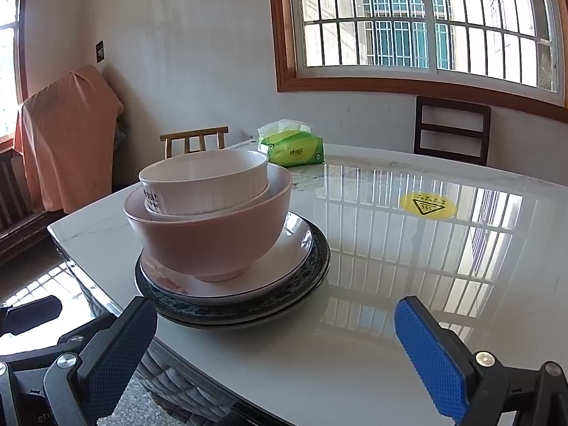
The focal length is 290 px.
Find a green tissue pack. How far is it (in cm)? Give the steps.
Position in the image: (289, 143)
Opposite edges: (259, 144), (322, 141)
Apparent size = sqrt((322 - 259)^2 + (144 - 141)^2) = 63 px
True size ≈ 13.5 cm
Distance = focal length * true size / apparent size = 290 * 13.5 / 63 = 62.1 cm
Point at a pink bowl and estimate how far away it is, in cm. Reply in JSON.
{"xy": [213, 249], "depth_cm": 19.1}
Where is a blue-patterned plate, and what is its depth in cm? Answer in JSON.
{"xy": [177, 310], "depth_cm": 21.0}
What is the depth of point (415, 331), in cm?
8.4
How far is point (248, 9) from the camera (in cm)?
120.8
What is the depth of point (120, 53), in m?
1.788
